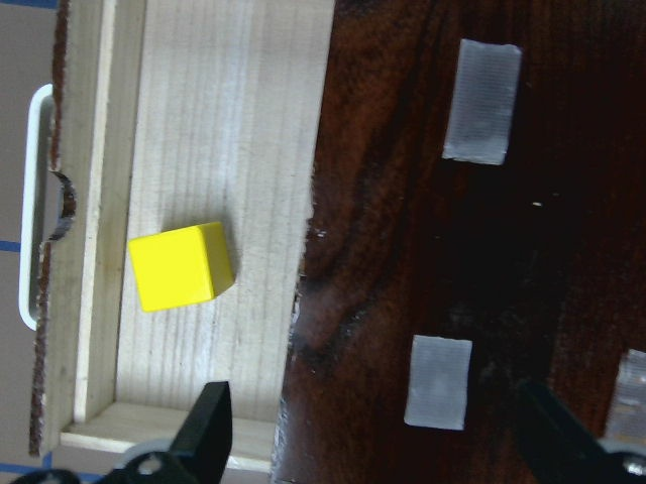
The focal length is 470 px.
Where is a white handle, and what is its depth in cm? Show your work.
Position in the image: (41, 106)
Opposite edges: (24, 323), (42, 86)
Size in pixels = √((42 − 24)² + (323 − 86)²) = 238 px
True size ≈ 15.7 cm
Depth = focal length × true size / size in pixels = 470 × 15.7 / 238 = 31.0 cm
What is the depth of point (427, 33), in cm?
23.9
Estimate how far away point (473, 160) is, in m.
0.25
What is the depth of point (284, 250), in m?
0.34
